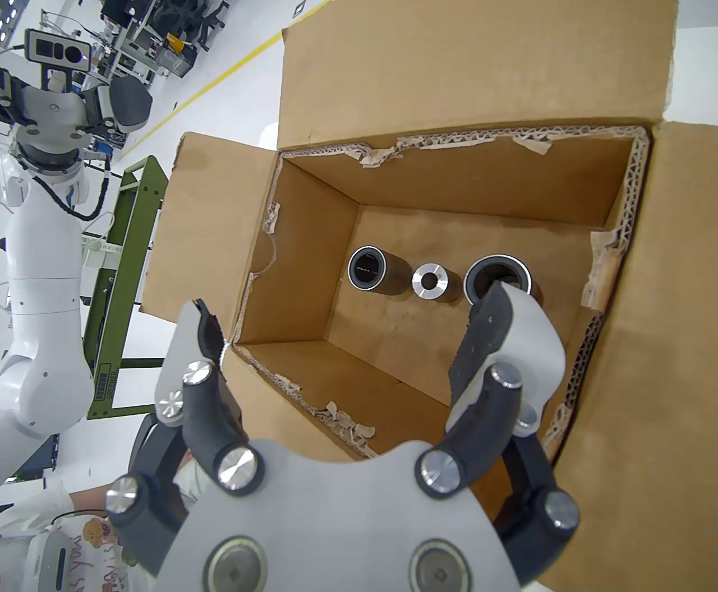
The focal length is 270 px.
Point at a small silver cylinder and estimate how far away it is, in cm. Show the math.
Pixel: (432, 282)
Endpoints: (436, 263), (436, 301)
Size in pixels = 301 - 263 = 38 px
Real size ≈ 3.9 cm
Depth = focal length · real size / size in pixels = 270 · 3.9 / 38 = 27.7 cm
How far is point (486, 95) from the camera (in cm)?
15.1
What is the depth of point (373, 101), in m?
0.20
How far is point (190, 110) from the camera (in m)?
2.94
